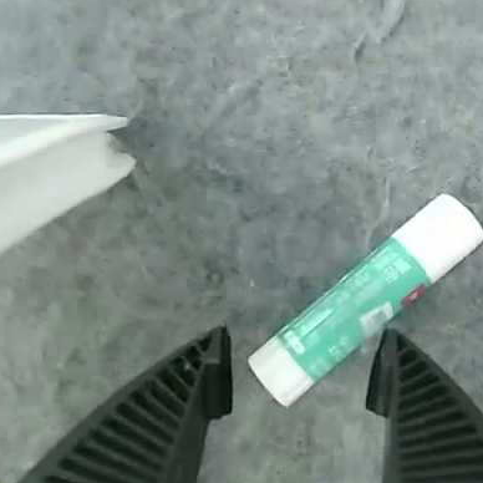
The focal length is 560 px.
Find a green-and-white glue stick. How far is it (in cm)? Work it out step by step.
Position in the image: (442, 234)
Edge pixels: (264, 386), (468, 211)
Span in pixels = sqrt((468 - 264)^2 + (386 - 211)^2) = 269 px
Real span ≈ 8.1 cm
Depth = focal length * real span / span in pixels = 560 * 8.1 / 269 = 16.9 cm
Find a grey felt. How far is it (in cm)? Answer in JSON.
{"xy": [309, 95], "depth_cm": 21.2}
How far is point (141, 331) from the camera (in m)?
0.198
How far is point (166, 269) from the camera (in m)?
0.202
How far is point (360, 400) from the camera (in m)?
0.179
